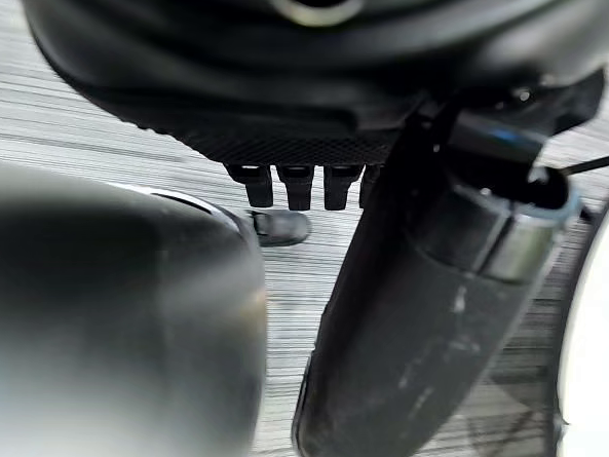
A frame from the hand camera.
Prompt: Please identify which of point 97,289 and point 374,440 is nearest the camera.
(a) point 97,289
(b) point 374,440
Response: (b)

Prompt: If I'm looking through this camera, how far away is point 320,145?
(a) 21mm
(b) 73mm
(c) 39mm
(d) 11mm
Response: (b)

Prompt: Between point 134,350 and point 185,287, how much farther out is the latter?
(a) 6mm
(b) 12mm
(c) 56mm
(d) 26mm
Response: (d)

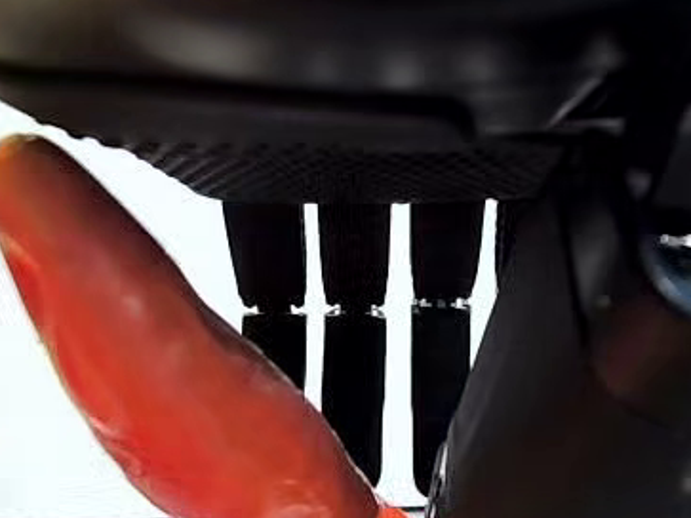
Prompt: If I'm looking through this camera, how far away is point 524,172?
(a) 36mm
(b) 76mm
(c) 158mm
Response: (b)

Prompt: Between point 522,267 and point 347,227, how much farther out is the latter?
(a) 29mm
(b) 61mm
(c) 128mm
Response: (b)

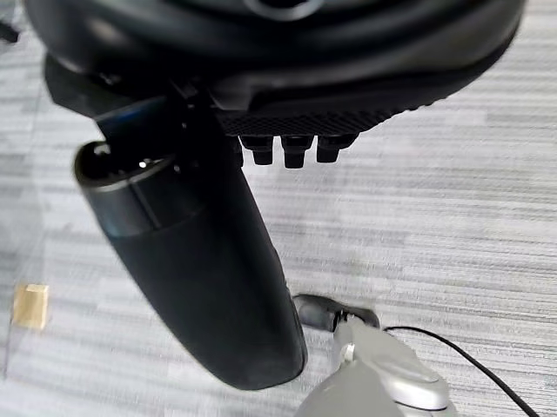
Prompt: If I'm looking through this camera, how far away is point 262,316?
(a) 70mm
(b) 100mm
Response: (a)

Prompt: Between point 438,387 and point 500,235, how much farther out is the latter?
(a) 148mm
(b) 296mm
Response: (b)

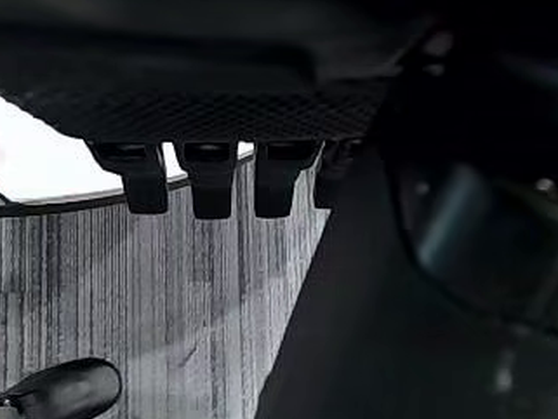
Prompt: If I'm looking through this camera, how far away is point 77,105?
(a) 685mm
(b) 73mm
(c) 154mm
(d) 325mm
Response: (b)

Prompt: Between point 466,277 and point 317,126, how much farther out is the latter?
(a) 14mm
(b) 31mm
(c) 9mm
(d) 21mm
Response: (b)

